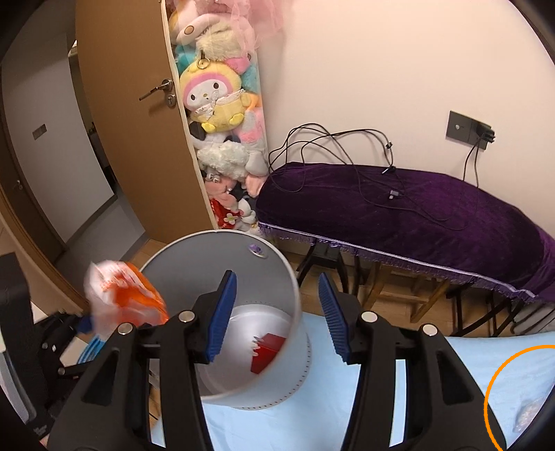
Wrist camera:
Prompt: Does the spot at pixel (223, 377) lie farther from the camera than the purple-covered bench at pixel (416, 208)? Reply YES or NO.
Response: NO

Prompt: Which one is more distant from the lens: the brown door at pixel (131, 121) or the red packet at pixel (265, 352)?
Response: The brown door lies farther out.

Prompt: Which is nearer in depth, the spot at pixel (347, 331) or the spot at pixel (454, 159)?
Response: The spot at pixel (347, 331) is closer.

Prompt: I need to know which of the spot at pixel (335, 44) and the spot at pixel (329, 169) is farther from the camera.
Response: The spot at pixel (329, 169) is deeper.

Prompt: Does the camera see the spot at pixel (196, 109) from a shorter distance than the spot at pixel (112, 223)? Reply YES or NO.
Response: YES

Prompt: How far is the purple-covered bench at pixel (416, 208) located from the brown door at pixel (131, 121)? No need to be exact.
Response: approx 117 cm

